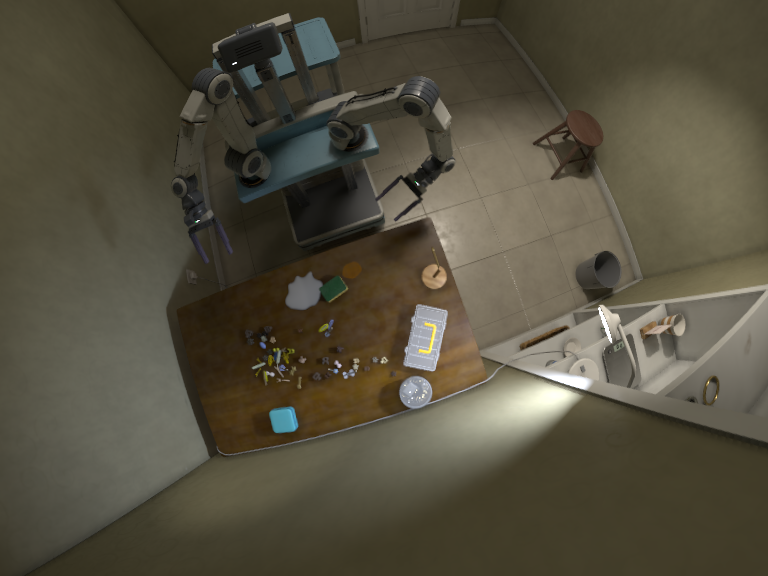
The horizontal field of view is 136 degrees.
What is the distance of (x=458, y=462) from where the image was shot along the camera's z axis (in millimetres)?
636

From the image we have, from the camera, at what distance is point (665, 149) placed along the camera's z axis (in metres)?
1.29

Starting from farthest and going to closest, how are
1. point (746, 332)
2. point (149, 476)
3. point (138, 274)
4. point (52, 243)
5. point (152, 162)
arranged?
point (152, 162), point (138, 274), point (149, 476), point (52, 243), point (746, 332)

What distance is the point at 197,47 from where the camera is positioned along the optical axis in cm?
166.5

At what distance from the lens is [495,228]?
203.0 cm

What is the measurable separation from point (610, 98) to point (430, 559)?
8.300ft

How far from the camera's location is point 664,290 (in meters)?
1.26

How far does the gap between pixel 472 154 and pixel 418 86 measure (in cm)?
158.9

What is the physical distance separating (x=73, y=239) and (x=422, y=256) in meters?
1.38

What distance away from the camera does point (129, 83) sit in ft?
3.93

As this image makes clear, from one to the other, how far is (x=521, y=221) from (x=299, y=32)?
1750mm

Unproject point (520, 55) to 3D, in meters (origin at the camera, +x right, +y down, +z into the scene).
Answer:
(1.239, -2.111, 2.211)

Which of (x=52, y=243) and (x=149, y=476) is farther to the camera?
(x=149, y=476)

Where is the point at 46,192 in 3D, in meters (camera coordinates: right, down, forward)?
(-1.194, -0.338, 0.651)

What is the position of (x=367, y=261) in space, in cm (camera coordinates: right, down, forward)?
(-6.5, -10.4, 126.5)

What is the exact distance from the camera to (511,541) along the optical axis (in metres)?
0.32

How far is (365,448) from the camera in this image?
0.93m

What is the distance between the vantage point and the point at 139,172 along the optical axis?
1.29 m

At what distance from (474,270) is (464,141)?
950mm

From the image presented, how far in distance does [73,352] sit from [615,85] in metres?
3.06

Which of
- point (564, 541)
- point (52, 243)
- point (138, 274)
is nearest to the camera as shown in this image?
point (564, 541)

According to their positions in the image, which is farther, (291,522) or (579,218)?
(579,218)

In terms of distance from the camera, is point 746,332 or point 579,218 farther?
point 579,218
